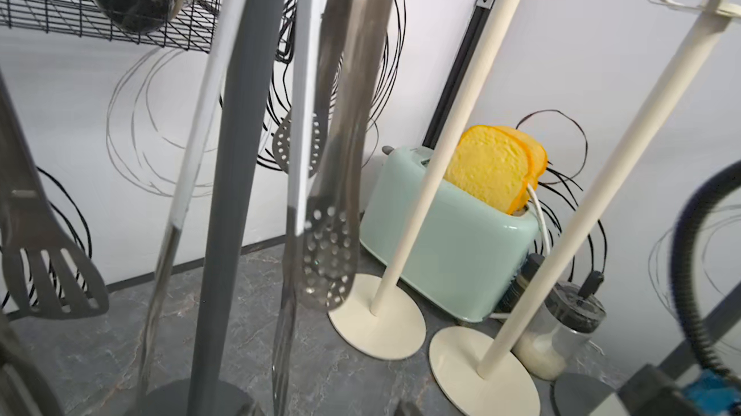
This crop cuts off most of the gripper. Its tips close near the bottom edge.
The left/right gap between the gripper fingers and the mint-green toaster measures 18.9 cm to the right.
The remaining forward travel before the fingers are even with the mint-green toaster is 35.1 cm.
